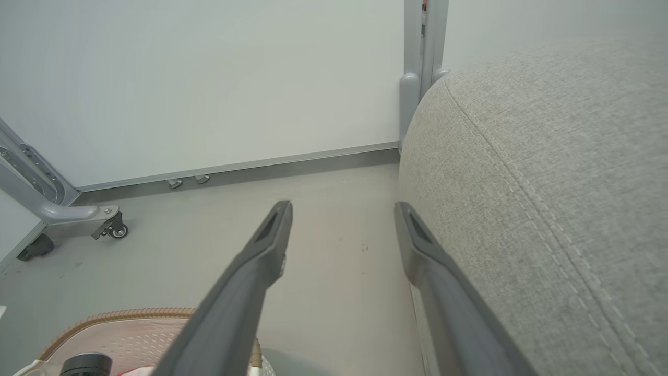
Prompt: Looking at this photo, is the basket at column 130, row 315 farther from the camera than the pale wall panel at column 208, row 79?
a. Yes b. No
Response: b

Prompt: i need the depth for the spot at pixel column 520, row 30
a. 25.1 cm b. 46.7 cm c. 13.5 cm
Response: b

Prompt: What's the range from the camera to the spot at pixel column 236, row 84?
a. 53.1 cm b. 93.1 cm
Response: a

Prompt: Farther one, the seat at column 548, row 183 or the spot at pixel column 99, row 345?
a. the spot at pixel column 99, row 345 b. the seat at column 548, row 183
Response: a

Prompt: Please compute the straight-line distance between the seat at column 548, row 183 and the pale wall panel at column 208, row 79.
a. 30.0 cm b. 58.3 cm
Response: b

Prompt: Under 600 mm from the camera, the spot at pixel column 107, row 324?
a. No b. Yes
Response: b

